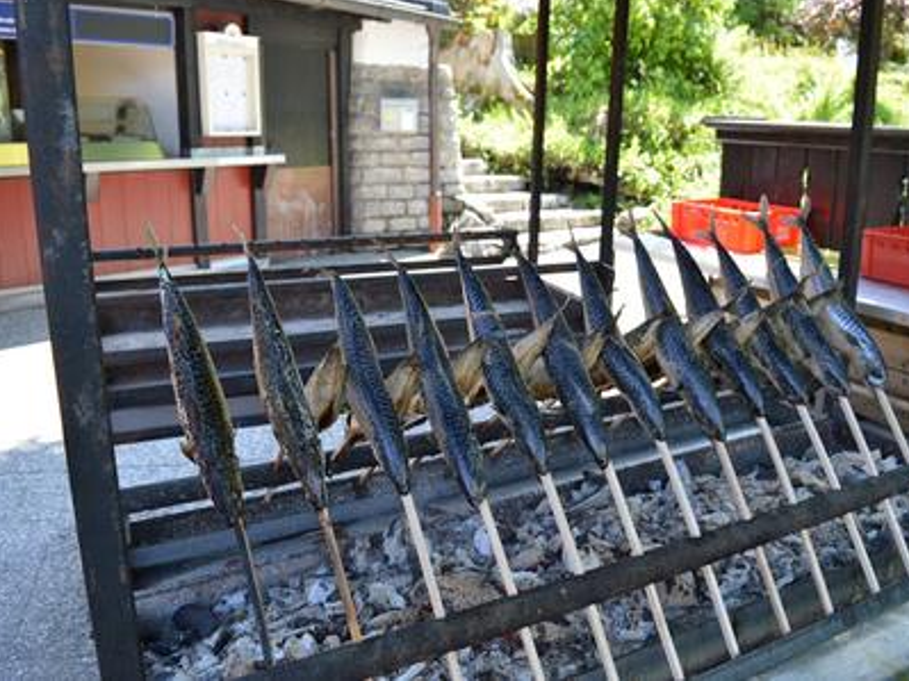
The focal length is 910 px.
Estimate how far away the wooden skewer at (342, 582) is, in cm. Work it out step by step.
Edges: (322, 508), (357, 641)
True span ≈ 31.6 cm
Apparent span = sqrt((357 - 322)^2 + (641 - 508)^2) = 138 px
Distance = focal length * true span / apparent span = 910 * 31.6 / 138 = 208.4 cm
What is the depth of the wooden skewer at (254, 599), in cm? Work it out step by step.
Edges: (239, 519), (271, 665)
True span ≈ 32.5 cm
Apparent span = sqrt((271 - 239)^2 + (665 - 519)^2) = 149 px
Distance = focal length * true span / apparent span = 910 * 32.5 / 149 = 198.5 cm
